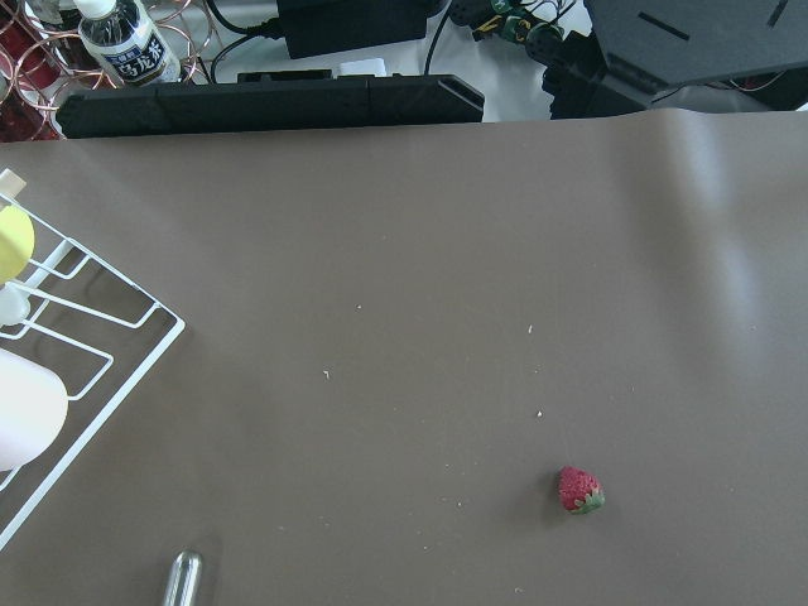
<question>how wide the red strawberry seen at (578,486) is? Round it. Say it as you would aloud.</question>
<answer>three centimetres</answer>
